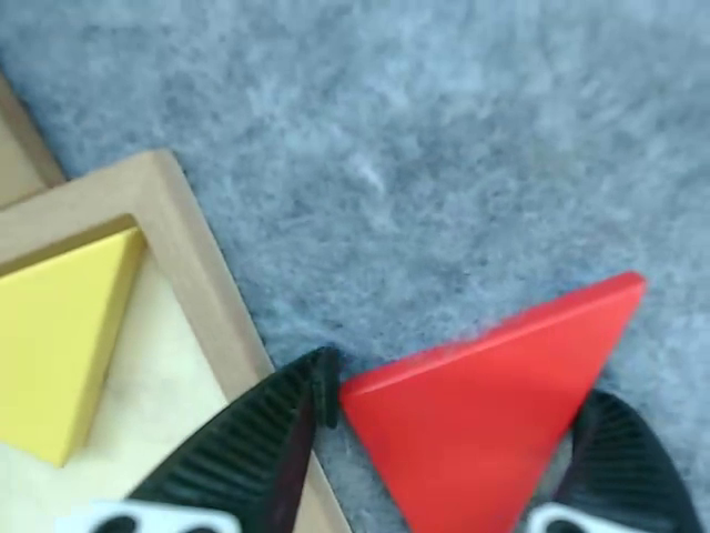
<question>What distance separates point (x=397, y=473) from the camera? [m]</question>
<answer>0.117m</answer>
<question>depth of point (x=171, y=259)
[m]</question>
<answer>0.107m</answer>
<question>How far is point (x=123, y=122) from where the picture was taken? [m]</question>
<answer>0.106m</answer>
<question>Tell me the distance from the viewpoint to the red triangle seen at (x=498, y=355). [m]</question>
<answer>0.107m</answer>
